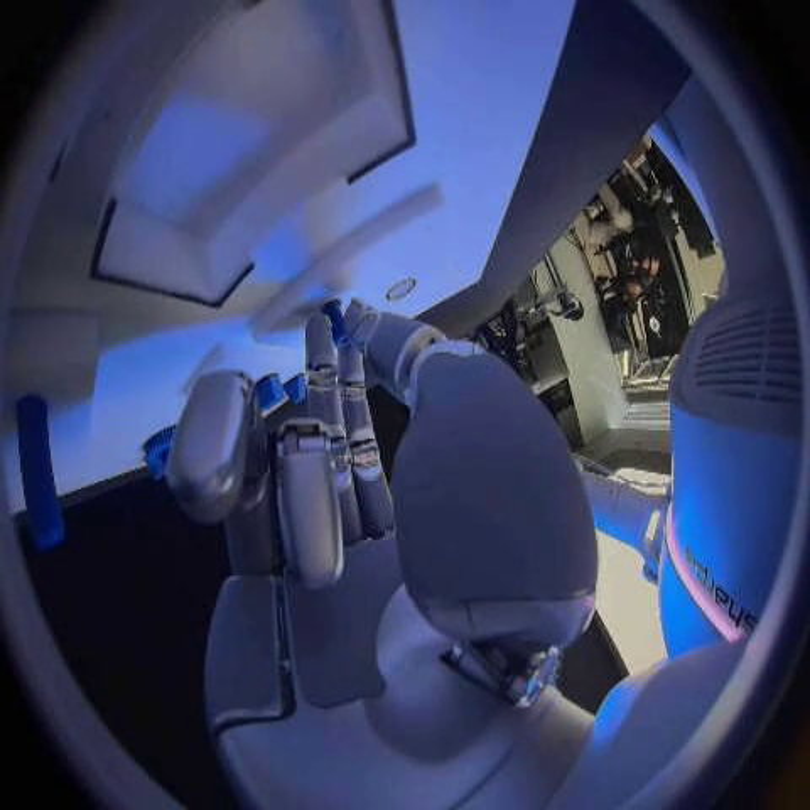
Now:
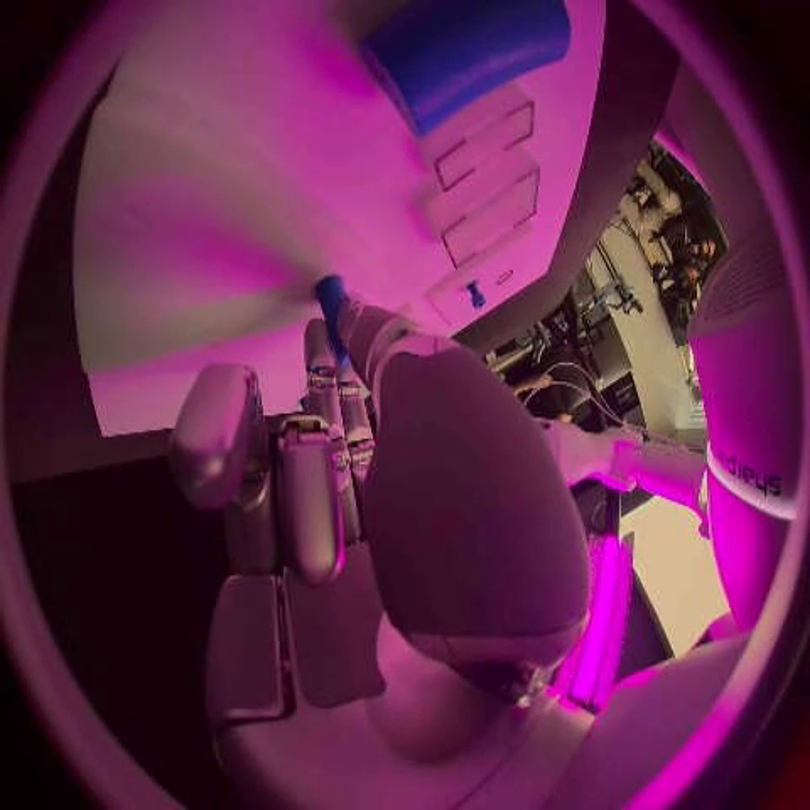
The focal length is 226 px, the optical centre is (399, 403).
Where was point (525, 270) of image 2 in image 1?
[444, 277]
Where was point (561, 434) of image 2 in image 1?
hidden
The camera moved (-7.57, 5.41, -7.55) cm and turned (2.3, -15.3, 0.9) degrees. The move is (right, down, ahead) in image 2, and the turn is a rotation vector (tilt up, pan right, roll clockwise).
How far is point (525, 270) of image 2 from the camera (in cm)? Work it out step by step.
In image 1: (444, 277)
Lens distortion: too large to triangulate
Depth by eye: about 23.8 cm
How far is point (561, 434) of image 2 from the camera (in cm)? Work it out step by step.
In image 1: hidden, so can't triangulate
Depth by eye: about 35.0 cm
